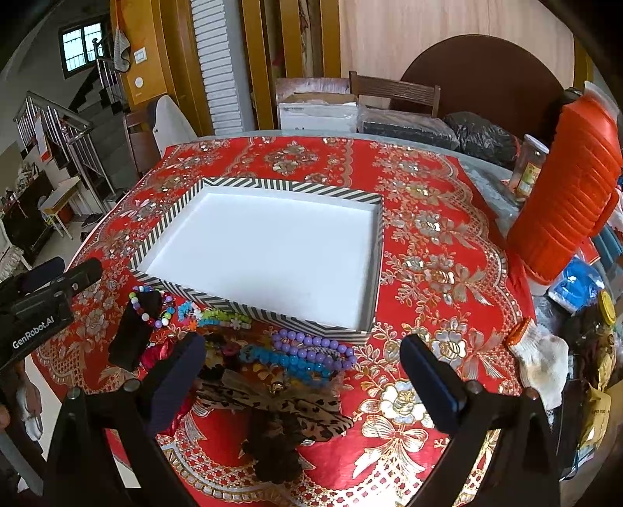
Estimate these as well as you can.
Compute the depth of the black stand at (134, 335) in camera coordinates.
22.5 centimetres.
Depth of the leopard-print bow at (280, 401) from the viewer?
18.4 centimetres.
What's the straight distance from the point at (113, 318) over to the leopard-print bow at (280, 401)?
27.4 centimetres.
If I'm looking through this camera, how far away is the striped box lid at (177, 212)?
36.4 centimetres.
